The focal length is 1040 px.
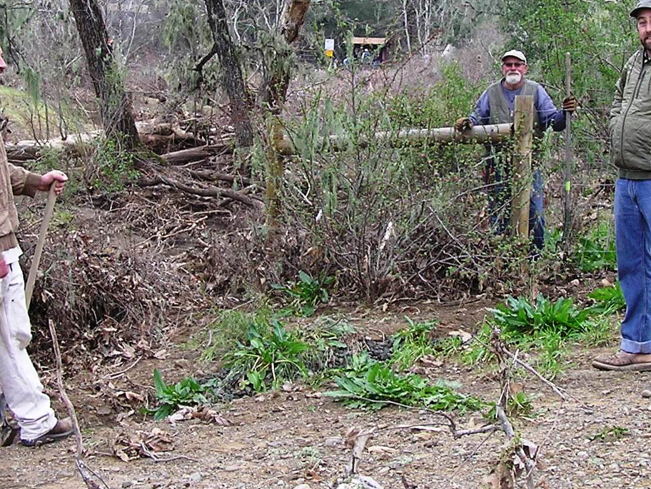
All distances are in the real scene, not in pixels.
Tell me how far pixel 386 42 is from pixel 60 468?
5140mm

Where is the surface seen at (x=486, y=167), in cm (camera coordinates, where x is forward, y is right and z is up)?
(788, 122, 59)

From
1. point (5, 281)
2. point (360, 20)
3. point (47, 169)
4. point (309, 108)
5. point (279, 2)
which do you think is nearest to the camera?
point (5, 281)

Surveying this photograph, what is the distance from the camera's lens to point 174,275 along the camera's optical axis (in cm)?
841

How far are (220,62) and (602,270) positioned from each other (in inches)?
259

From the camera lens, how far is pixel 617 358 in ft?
20.1

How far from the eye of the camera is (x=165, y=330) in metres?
7.65

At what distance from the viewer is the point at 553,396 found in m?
5.73

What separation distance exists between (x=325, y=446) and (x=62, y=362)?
2.40 metres

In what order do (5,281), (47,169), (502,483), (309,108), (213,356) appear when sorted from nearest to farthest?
(502,483) → (5,281) → (213,356) → (309,108) → (47,169)

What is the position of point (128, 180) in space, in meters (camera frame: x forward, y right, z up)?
(11.65, -2.19, 0.71)

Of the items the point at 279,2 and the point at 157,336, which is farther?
the point at 279,2

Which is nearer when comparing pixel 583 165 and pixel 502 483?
pixel 502 483

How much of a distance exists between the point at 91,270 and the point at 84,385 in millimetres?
1233

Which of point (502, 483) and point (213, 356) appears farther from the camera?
point (213, 356)

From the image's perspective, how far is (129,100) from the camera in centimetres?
1232

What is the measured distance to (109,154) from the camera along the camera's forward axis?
11.5 metres

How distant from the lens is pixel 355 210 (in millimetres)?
7836

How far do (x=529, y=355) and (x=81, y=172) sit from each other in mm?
6292

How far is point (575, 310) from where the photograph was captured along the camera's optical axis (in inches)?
280

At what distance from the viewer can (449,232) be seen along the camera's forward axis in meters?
7.82

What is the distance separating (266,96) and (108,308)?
5.51 m

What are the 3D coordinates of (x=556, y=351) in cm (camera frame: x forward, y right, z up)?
(649, 144, -67)
